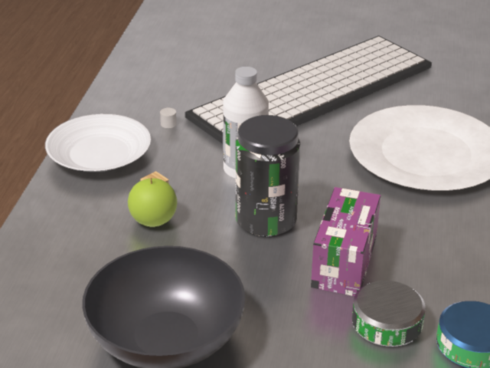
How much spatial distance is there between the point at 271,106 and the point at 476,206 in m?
0.374

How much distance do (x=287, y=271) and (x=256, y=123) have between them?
19.6cm

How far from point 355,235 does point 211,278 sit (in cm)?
18.4

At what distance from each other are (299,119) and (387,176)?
7.82 inches

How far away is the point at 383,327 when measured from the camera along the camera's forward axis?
1.122 meters

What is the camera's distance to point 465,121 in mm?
1528

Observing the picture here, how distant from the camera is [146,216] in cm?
129.2

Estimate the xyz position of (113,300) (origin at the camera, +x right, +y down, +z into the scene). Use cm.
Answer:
(-15.8, 13.9, 117.0)

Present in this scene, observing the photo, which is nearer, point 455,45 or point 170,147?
point 170,147

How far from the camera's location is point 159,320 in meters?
1.170

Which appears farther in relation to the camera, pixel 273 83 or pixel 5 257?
pixel 273 83

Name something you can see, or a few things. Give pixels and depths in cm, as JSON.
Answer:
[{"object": "plate", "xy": [97, 142], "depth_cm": 148.7}, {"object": "cylinder", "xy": [168, 117], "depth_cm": 151.9}]

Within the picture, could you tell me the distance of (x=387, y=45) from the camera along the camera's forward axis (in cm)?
172.7

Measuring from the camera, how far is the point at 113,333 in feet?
3.738

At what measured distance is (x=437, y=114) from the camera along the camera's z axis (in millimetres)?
1545

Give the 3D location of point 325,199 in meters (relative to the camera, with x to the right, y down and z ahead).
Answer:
(0.114, 0.022, 1.378)

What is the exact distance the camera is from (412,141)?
1495 mm

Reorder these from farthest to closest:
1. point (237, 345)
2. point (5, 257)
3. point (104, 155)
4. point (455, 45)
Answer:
point (455, 45)
point (104, 155)
point (5, 257)
point (237, 345)
